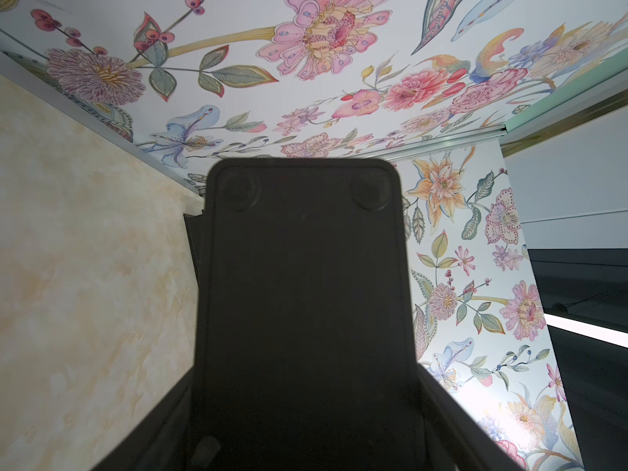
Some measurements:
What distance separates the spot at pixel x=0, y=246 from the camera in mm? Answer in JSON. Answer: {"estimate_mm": 171}
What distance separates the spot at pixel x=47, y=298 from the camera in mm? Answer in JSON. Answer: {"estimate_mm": 197}
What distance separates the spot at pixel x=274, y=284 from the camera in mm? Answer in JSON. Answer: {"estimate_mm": 79}
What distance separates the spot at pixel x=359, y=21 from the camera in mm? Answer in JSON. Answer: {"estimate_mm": 289}
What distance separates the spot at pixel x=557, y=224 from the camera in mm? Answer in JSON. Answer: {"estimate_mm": 1829}
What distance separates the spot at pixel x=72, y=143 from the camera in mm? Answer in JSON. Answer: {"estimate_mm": 254}
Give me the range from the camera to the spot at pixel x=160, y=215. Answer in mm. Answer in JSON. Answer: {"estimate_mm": 419}
